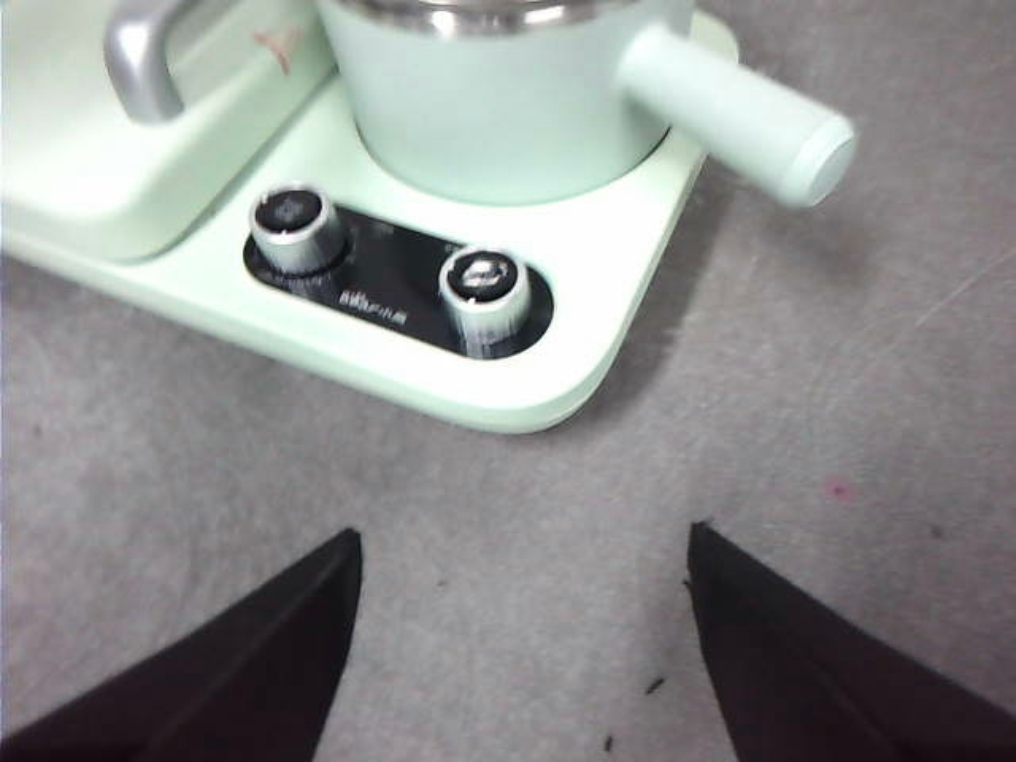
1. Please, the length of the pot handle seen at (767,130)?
0.087 m
